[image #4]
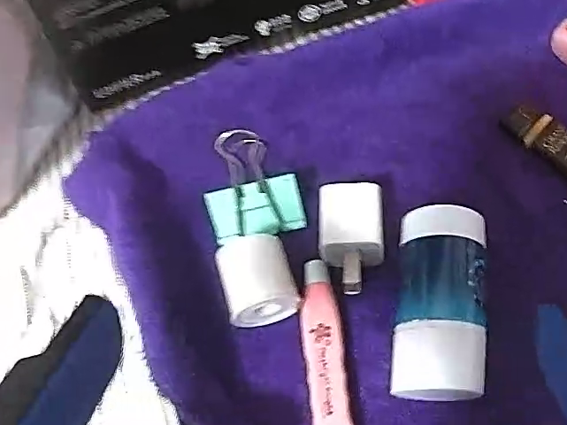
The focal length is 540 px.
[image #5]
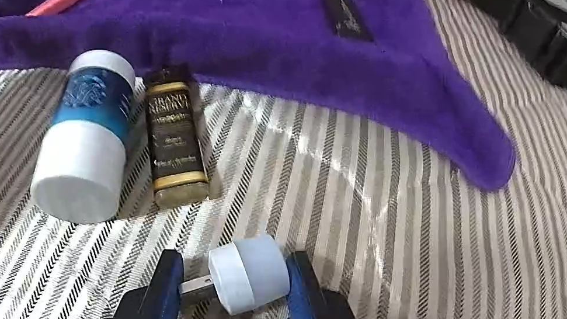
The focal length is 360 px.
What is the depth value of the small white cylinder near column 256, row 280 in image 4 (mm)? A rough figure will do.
about 212 mm
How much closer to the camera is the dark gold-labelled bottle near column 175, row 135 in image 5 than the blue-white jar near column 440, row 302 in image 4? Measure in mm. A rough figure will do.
39 mm
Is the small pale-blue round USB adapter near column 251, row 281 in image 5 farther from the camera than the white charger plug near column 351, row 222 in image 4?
no
